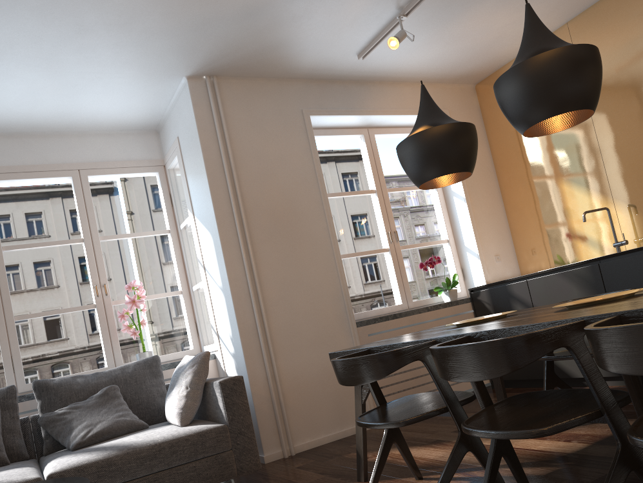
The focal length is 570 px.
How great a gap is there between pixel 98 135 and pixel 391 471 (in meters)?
3.55

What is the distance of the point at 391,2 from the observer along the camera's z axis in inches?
152

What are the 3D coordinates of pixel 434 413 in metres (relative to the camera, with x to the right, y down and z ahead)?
(0.45, 0.68, 2.21)

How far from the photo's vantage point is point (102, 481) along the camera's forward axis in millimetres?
2798

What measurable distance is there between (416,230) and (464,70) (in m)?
55.5

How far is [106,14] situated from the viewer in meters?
3.31

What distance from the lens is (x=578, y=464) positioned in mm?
2406

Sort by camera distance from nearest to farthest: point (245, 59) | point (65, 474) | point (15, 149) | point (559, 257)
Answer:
1. point (65, 474)
2. point (245, 59)
3. point (15, 149)
4. point (559, 257)

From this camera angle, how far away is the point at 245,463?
3162 mm

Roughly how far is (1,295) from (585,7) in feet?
16.1

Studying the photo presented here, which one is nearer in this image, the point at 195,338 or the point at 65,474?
the point at 65,474

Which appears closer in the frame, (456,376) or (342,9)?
(456,376)

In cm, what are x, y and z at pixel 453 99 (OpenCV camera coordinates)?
(123, -132, 545)

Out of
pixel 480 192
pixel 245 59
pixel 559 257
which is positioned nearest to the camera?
pixel 245 59

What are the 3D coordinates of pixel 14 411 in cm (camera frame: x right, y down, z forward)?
(-191, 105, 348)

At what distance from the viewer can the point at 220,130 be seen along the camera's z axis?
4.24m

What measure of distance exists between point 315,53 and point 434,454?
2.90 m

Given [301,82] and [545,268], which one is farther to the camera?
[545,268]

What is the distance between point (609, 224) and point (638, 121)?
2.60ft

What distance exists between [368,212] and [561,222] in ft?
161

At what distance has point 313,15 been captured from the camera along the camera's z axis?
12.5 ft

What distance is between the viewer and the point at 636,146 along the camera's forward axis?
14.2 feet

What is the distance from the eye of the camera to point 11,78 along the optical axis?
373 cm
